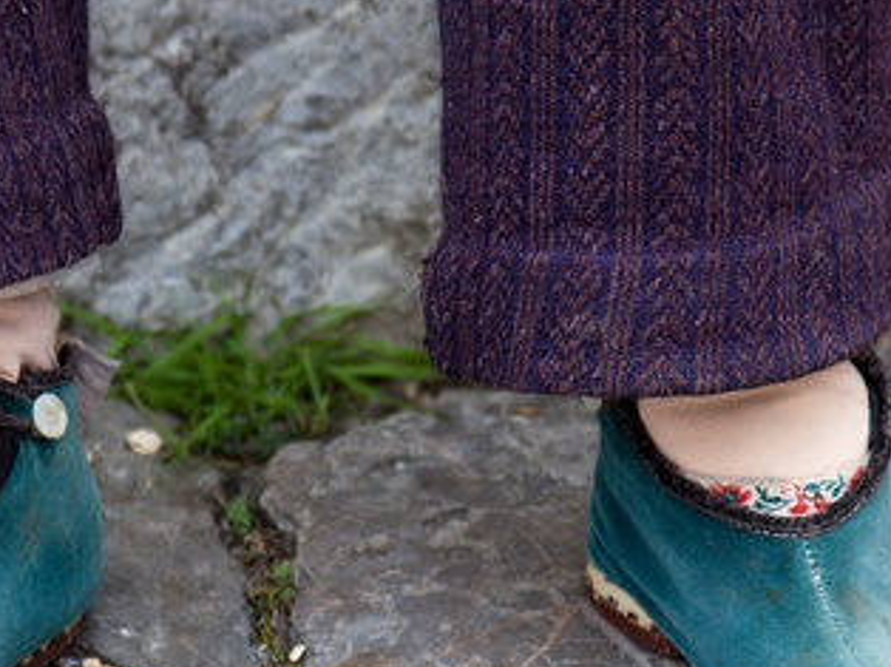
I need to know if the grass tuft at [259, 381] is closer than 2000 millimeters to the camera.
Yep.

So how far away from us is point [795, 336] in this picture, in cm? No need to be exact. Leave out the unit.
75

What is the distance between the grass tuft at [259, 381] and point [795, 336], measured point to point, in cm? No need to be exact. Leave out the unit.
35

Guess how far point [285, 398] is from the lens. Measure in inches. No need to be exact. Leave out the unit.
41

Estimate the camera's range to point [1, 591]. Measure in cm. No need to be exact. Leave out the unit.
82

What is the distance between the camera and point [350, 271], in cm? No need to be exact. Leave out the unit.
110

